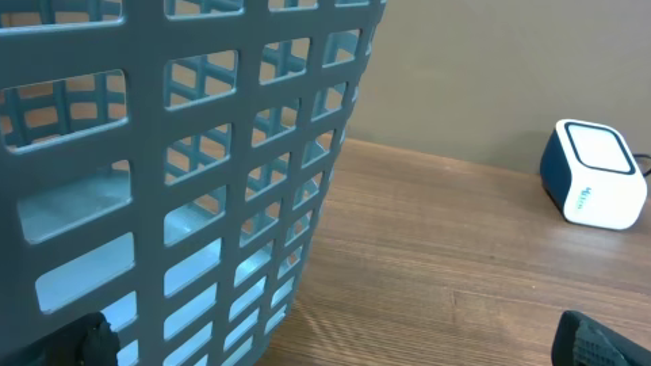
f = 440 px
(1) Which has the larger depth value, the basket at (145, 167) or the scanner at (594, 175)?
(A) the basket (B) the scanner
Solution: (B)
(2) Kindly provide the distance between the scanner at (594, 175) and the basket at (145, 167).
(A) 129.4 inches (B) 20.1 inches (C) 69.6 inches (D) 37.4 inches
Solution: (B)
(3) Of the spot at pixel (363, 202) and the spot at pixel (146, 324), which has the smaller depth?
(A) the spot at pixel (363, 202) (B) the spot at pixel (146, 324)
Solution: (B)
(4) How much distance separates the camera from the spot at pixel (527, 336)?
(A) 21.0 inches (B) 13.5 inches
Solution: (B)
